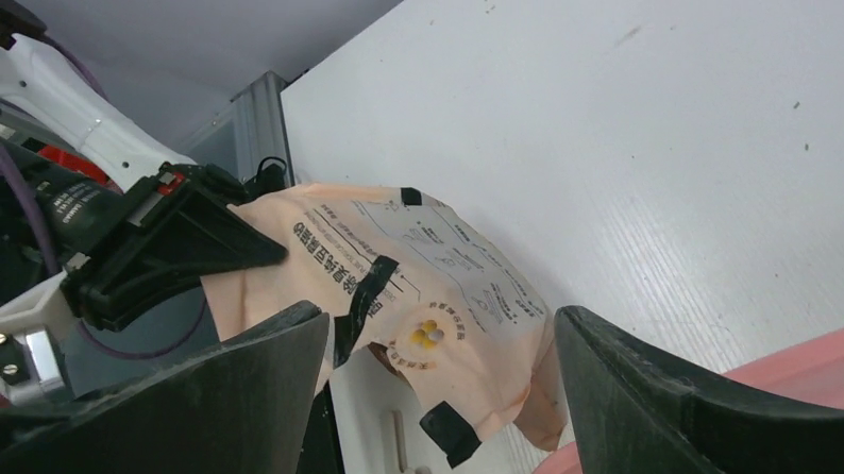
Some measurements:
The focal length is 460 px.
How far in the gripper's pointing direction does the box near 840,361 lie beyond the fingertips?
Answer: 21 millimeters
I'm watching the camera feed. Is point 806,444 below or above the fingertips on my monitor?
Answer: Below
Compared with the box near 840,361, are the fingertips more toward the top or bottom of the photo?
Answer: Top
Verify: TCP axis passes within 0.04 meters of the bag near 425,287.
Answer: No
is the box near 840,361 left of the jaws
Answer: No
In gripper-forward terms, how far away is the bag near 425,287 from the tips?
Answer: 82 millimeters
